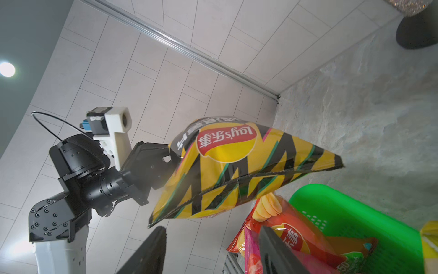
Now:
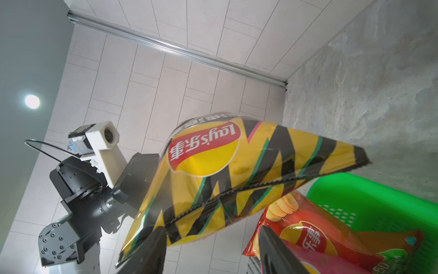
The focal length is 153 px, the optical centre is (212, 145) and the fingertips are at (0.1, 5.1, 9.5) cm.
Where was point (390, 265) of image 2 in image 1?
[350, 265]
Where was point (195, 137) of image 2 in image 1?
[220, 132]
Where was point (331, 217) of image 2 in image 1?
[307, 221]
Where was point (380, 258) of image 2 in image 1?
[343, 258]
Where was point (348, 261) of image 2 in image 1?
[318, 259]
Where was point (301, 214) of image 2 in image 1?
[284, 217]
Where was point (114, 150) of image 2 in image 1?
[125, 135]
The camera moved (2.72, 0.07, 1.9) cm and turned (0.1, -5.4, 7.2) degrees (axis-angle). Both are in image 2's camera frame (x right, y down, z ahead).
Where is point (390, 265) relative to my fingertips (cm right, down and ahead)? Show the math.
Same point in image 1: (350, 265)
Lens distortion: small
Corrected for the turn = (350, 265) rotated by (-0.1, 5.4, -7.2) degrees = (395, 257)
Parallax in y = 257 - 265 = -8 px, too small to triangulate
Depth ≈ 18.9 cm
Right of the camera ≈ 22.2 cm
Down from the camera ≈ 13.8 cm
Offset = (right, down, depth) - fingertips = (22.2, 13.8, 18.9) - (0.1, 5.1, 9.5) = (22.1, 8.7, 9.4) cm
Would the fingertips close on that exact spot? no
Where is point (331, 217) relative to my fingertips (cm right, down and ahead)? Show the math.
Same point in image 1: (307, 221)
Lens distortion: small
Corrected for the turn = (307, 221) rotated by (-0.1, 5.4, -7.2) degrees = (338, 212)
Parallax in x = 338 - 331 = 7 px, too small to triangulate
Depth ≈ 23.2 cm
Right of the camera ≈ 18.1 cm
Down from the camera ≈ 10.1 cm
Offset = (right, down, depth) - fingertips = (18.1, 10.1, 23.2) - (0.1, 5.1, 9.5) = (18.0, 5.0, 13.7) cm
Would the fingertips close on that exact spot? no
